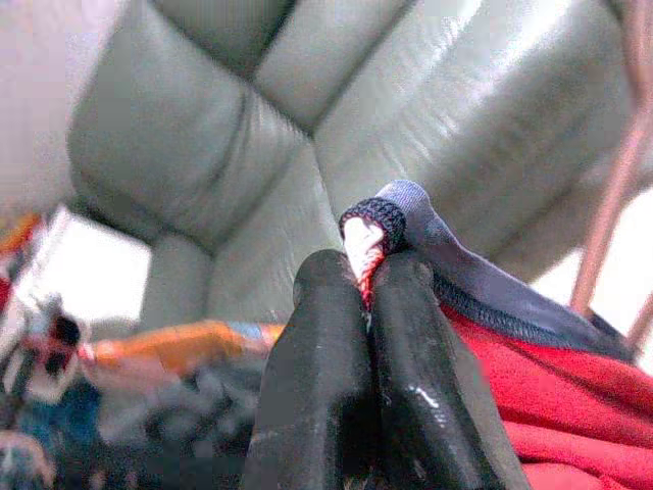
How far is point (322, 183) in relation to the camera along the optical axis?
912mm

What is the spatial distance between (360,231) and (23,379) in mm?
595

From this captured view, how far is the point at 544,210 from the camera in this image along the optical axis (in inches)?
34.44

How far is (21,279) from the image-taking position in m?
0.953

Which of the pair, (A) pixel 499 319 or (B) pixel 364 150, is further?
(B) pixel 364 150

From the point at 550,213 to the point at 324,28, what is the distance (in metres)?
0.680

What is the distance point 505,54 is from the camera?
62.1cm

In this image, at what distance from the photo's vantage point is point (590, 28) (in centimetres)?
58.2

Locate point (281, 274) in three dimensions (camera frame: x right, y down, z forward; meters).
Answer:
(-0.100, 0.062, 0.865)

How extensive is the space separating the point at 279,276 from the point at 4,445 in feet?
1.697

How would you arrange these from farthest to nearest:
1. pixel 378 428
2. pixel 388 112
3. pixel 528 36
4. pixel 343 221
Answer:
pixel 388 112, pixel 528 36, pixel 343 221, pixel 378 428

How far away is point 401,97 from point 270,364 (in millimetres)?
820

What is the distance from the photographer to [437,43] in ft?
2.570

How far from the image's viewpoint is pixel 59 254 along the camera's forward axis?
1.061 m

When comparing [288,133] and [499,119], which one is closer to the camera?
[499,119]

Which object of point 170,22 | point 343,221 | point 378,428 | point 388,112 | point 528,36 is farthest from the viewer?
point 170,22

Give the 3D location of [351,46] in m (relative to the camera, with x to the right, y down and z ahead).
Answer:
(0.056, -0.478, 0.979)

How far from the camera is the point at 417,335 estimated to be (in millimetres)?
62

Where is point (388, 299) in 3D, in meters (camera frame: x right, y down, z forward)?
(0.010, 0.009, 0.071)

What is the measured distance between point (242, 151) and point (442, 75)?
0.587 meters

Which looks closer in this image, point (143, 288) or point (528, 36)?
point (528, 36)

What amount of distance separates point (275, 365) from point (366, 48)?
3.430 feet

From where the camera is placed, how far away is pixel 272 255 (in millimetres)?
931
